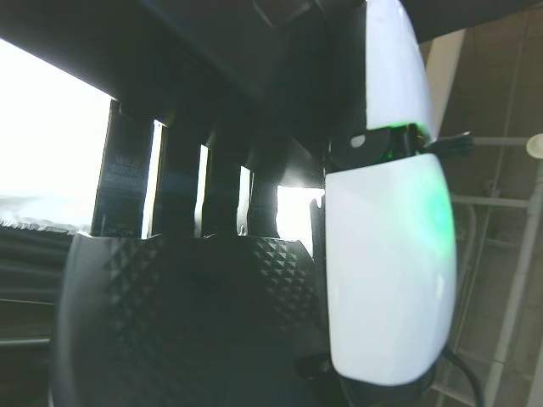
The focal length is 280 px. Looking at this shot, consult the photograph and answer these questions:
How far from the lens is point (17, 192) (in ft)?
0.904

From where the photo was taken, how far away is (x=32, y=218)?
11.51 inches

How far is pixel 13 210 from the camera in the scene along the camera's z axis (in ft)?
0.915
